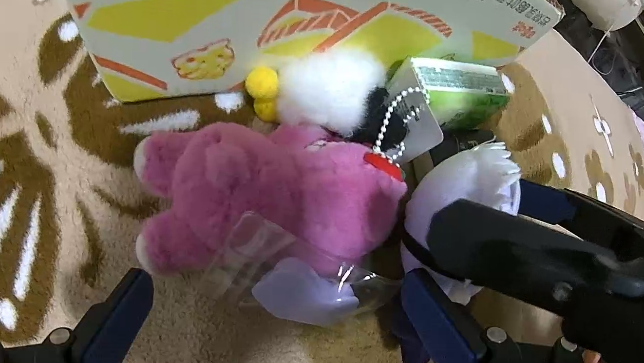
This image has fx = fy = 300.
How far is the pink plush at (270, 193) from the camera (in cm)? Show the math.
Real span ≈ 9.0 cm
Opposite edges: (170, 199), (405, 185)
Apparent span = √((405 − 170)² + (199 − 185)²) = 235 px
Distance from the camera = focal length × real span ÷ apparent span = 300 × 9.0 ÷ 235 = 11.5 cm
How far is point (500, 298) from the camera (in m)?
0.158
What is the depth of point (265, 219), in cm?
10.3
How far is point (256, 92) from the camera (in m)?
0.133
